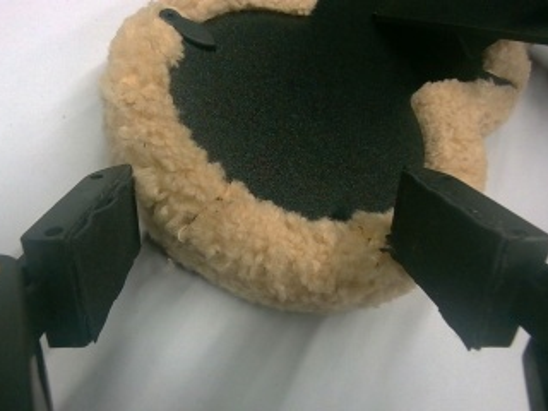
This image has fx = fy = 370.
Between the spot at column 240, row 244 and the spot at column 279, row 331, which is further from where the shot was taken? spot at column 279, row 331
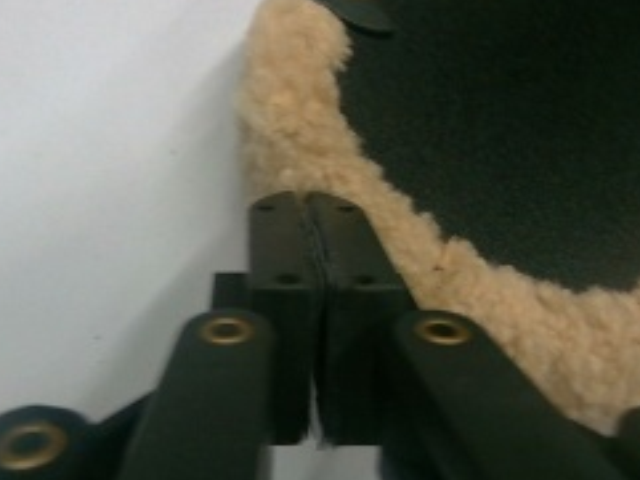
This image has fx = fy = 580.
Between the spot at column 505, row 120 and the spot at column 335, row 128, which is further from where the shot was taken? spot at column 505, row 120
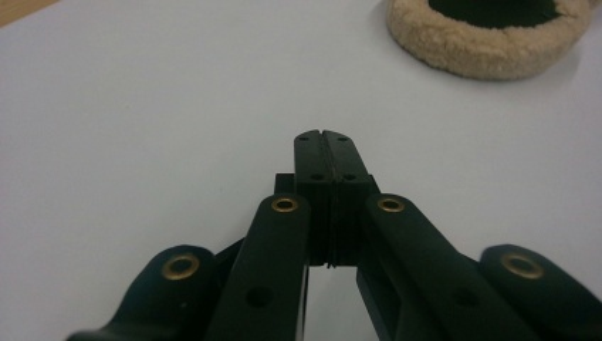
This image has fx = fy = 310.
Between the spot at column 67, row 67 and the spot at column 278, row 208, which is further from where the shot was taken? spot at column 67, row 67
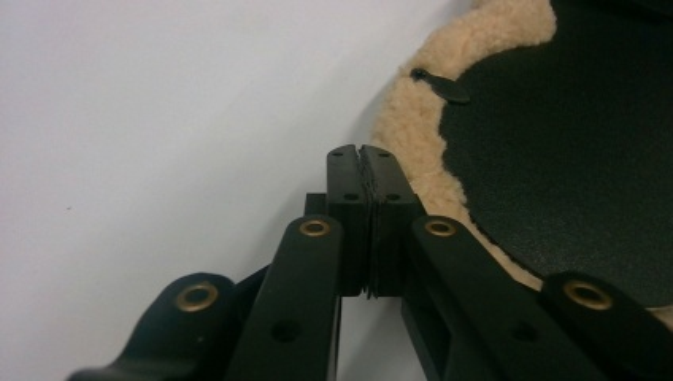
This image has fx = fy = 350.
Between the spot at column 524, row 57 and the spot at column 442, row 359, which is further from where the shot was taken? spot at column 524, row 57
